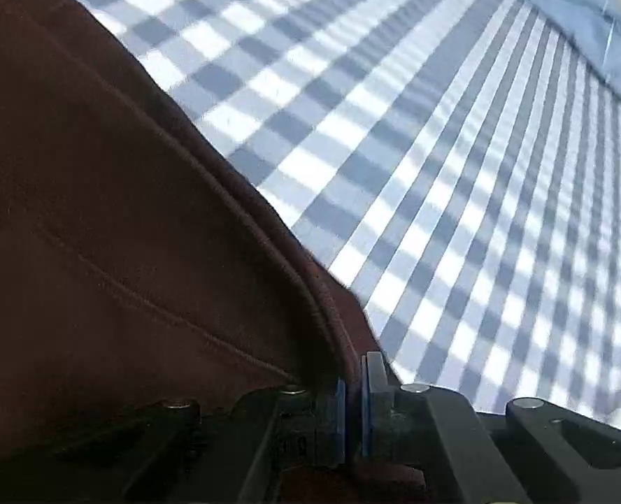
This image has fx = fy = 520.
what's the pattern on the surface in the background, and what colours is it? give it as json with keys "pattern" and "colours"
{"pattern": "checked", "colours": ["blue-grey", "white"]}

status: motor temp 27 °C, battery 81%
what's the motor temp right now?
the motor temp is 27 °c.

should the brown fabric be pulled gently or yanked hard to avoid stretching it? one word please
gently

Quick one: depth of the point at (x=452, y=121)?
43.7 centimetres

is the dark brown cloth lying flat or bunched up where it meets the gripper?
bunched up

